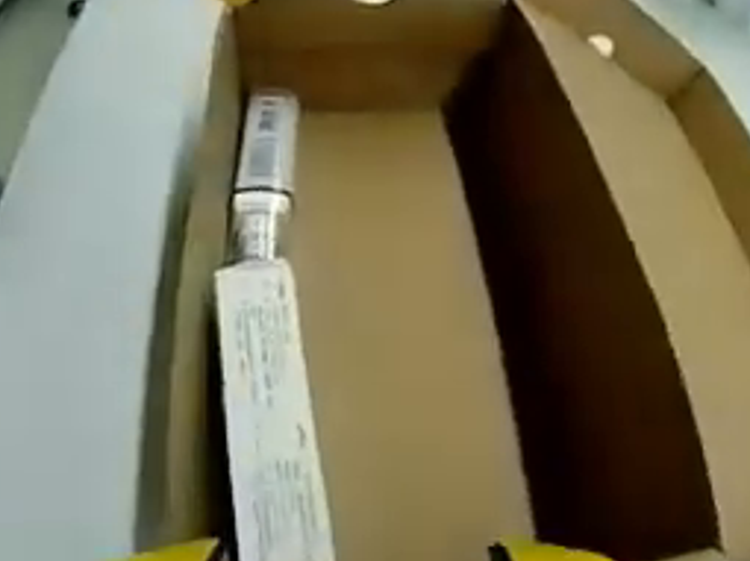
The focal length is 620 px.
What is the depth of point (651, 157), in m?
0.29
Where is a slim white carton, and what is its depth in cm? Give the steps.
Position in the image: (272, 430)
Endpoints: (226, 441), (314, 429)
Size in the image = √((314 - 226)² + (441 - 429)²) = 89 px
Real size ≈ 2.7 cm
Distance = focal length · real size / size in the image = 620 · 2.7 / 89 = 18.8 cm
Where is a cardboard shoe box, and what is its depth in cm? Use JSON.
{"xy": [413, 333], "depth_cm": 27.9}
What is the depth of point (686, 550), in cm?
15.5
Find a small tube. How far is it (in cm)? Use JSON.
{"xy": [263, 142], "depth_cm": 30.6}
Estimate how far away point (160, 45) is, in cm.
40.6
